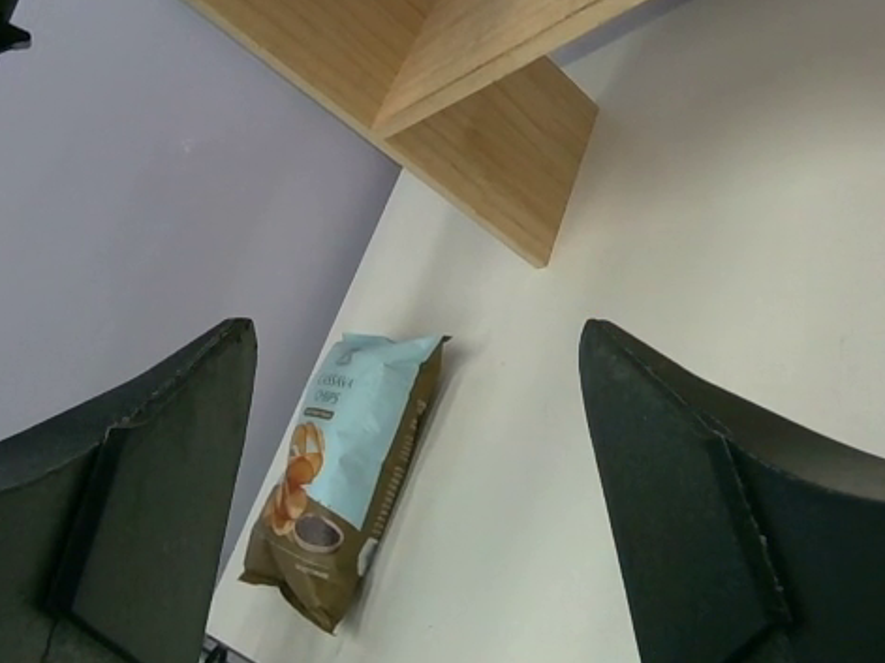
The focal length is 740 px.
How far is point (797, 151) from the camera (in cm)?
52.6
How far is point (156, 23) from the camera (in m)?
0.96
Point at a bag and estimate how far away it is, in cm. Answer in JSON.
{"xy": [371, 393], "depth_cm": 66.0}
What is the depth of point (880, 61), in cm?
51.0
